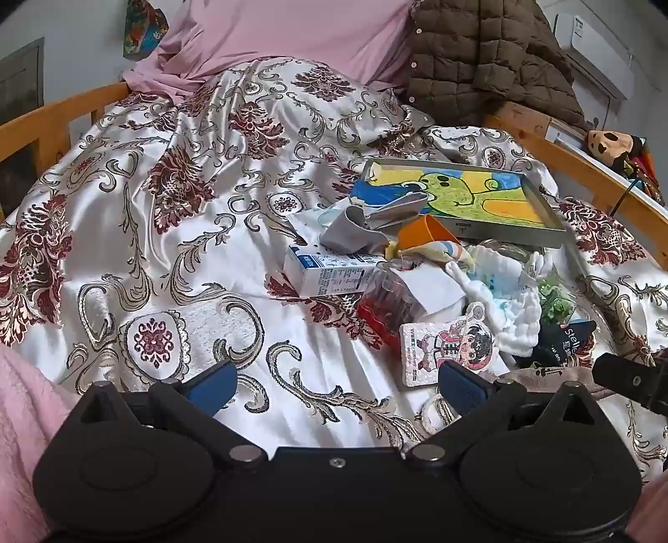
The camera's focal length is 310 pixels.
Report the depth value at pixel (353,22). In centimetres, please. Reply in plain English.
The distance between the lens and pixel (353,22) is 93.4 centimetres.
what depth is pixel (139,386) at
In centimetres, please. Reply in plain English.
The depth of pixel (139,386) is 19.2 centimetres.
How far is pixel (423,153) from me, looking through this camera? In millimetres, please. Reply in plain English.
In camera coordinates, pixel (423,153) has a depth of 778 millimetres.
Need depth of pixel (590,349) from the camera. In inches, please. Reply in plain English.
Pixel (590,349) lies at roughly 11.2 inches from the camera.
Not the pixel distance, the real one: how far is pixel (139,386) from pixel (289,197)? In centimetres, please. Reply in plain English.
The straight-line distance between pixel (139,386) and pixel (289,197) is 37.9 centimetres.
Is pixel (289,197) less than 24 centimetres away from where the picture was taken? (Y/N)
N
